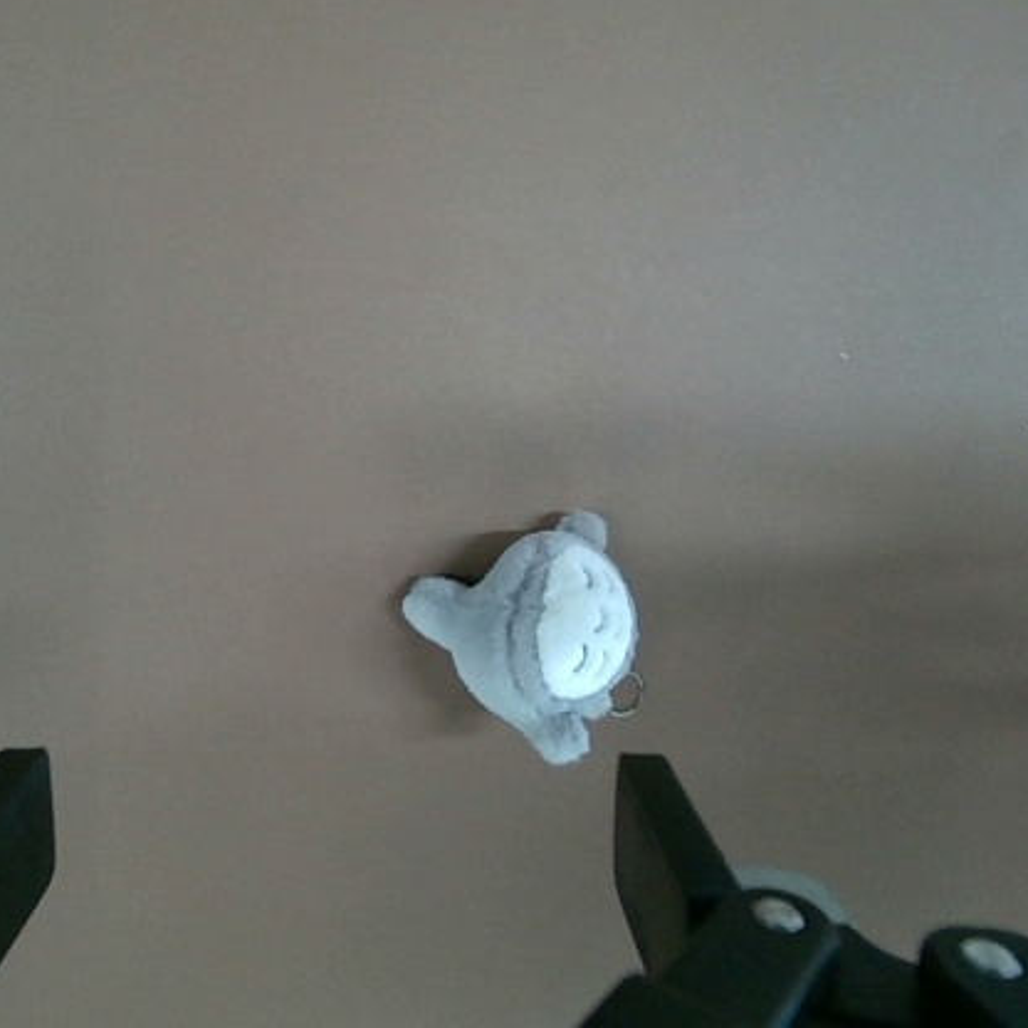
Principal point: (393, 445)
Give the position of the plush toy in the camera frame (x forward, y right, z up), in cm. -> (40.8, 6.0, -8.2)
